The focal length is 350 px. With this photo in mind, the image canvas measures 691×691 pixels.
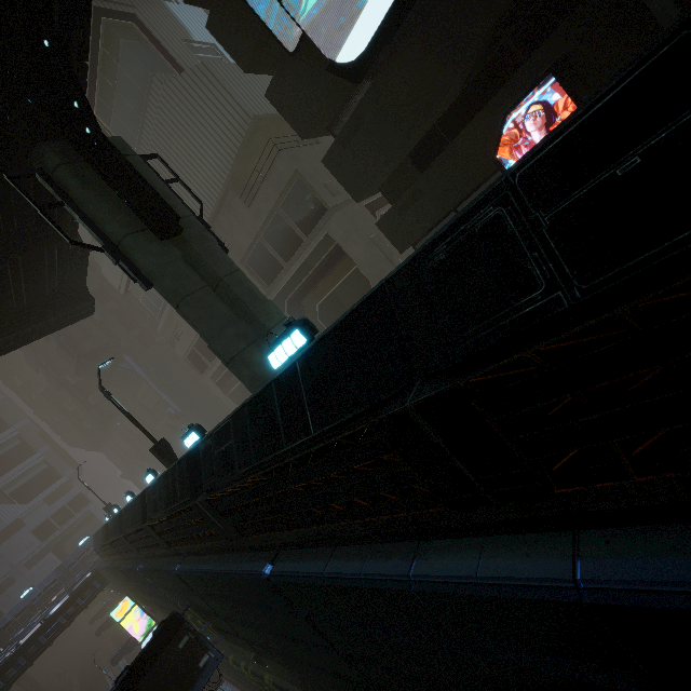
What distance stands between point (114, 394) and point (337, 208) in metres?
46.2

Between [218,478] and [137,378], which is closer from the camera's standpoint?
[218,478]

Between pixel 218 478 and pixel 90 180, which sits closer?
pixel 218 478

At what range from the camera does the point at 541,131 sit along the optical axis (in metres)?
9.32

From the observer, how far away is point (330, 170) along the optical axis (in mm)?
12664

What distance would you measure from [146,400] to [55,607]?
21.6 meters

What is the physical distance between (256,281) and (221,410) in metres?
23.2

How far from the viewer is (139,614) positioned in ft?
72.7

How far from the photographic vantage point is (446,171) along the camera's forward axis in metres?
10.9

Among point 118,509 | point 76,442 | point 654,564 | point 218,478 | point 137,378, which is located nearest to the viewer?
point 654,564

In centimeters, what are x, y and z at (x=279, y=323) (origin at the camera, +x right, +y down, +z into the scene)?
(-175, -58, 912)

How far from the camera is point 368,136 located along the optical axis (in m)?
11.5

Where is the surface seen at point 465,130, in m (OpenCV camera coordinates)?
(3.52, -6.30, 10.10)

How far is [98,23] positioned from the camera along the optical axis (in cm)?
1975

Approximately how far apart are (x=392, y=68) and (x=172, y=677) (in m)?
19.1

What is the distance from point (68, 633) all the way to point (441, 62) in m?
115

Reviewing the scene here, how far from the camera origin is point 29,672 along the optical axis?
2749 inches

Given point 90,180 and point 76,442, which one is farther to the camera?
point 76,442

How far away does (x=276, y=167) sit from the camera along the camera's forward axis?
61.1ft

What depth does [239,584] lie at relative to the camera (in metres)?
6.45

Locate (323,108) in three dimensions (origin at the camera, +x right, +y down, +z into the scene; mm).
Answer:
(-762, -8156, 11891)

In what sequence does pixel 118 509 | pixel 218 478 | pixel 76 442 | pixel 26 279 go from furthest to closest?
pixel 76 442 → pixel 118 509 → pixel 26 279 → pixel 218 478

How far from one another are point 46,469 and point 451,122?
78.9 meters
